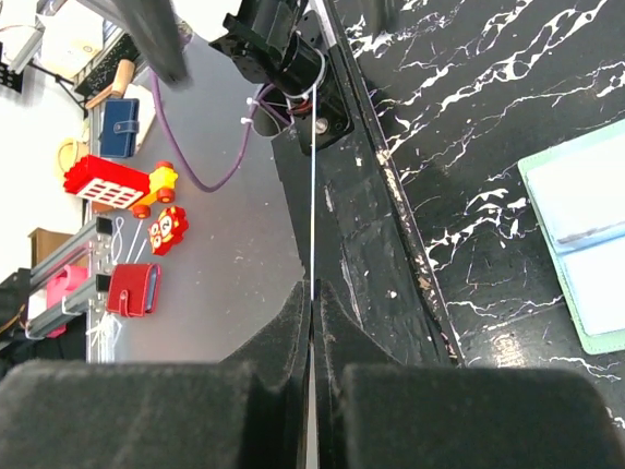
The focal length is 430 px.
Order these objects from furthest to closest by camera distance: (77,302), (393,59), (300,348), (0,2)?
(0,2), (77,302), (393,59), (300,348)

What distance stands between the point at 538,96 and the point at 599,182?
0.096m

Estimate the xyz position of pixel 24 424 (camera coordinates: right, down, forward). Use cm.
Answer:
(-2.1, 1.4, 3.1)

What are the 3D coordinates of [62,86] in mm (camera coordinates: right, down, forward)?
(-1540, -911, 2626)

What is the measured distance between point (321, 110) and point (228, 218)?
0.186m

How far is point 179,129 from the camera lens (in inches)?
27.32

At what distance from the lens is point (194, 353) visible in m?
0.551

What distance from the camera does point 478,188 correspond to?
372 millimetres

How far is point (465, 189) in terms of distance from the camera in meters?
0.380

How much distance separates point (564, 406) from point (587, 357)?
0.328 metres

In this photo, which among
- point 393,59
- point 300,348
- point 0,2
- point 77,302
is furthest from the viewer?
point 0,2

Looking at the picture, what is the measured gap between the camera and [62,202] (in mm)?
2351

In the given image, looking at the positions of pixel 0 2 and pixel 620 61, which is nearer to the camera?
pixel 620 61

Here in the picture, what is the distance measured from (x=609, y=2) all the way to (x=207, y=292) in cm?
51.1

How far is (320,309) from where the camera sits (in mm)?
113

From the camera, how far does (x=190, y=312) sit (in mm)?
575

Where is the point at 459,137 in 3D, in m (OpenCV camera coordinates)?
(0.136, -0.089, 0.393)

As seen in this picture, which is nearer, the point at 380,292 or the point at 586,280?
the point at 586,280

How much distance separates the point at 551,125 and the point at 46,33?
97.1 cm

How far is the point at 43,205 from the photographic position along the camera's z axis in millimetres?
2268

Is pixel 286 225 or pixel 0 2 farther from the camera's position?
pixel 0 2

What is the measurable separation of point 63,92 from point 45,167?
0.578 meters

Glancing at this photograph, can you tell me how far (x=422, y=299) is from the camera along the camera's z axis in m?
0.385
